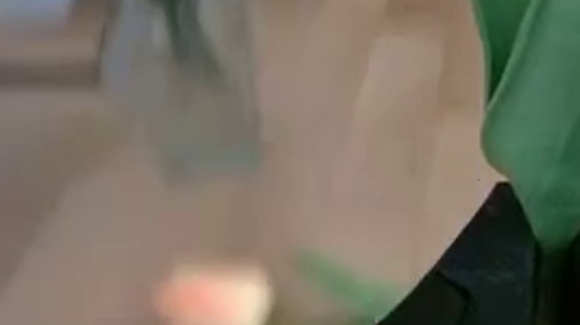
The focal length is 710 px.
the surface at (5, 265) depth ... 38.3 cm
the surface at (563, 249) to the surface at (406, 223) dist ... 27.5 cm
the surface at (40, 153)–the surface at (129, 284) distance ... 12.1 cm
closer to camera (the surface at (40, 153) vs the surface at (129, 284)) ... The surface at (129, 284)
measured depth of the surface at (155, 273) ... 36.2 cm
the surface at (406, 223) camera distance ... 35.4 cm
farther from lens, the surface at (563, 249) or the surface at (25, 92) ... The surface at (25, 92)
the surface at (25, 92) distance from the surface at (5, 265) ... 14.3 cm
